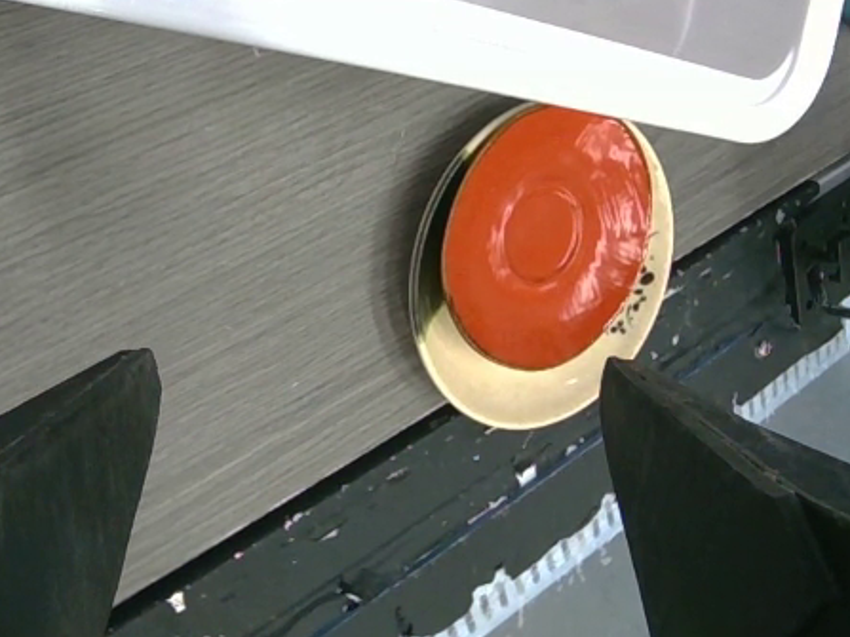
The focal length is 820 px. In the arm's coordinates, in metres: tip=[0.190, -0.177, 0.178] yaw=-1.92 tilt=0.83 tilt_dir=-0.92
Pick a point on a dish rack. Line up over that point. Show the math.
Dish rack: at (398, 2)
Spot straight below the gripper: (139, 235)
Error right in the image ≈ 0.016 m
Error up in the image ≈ 0.065 m
Image right, in the arm's axes = (cos(yaw), sin(yaw)) = (cos(-1.92), sin(-1.92)) = (-0.342, -0.940)
Image up, in the arm's axes = (-sin(yaw), cos(yaw)) = (0.940, -0.342)
Move = error right * image right + error up * image up = 0.016 * (-0.342, -0.940) + 0.065 * (0.940, -0.342) = (0.056, -0.037) m
Goal = tip + move = (0.190, -0.177) + (0.056, -0.037) = (0.246, -0.214) m
Distance to move = sqrt(0.056^2 + (-0.037)^2) = 0.067 m
Lined up before moving (within 0.02 m)? 0.067 >= 0.02, so no
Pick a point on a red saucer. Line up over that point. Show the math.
Red saucer: at (548, 223)
Spot straight below the gripper: (139, 235)
Error right in the image ≈ 0.175 m
Error up in the image ≈ -0.008 m
Image right, in the arm's axes = (cos(yaw), sin(yaw)) = (cos(-1.92), sin(-1.92)) = (-0.342, -0.940)
Image up, in the arm's axes = (-sin(yaw), cos(yaw)) = (0.940, -0.342)
Move = error right * image right + error up * image up = 0.175 * (-0.342, -0.940) + (-0.008) * (0.940, -0.342) = (-0.067, -0.162) m
Goal = tip + move = (0.190, -0.177) + (-0.067, -0.162) = (0.123, -0.339) m
Distance to move = sqrt((-0.067)^2 + (-0.162)^2) = 0.175 m
Lined up before moving (within 0.02 m)? 0.175 >= 0.02, so no
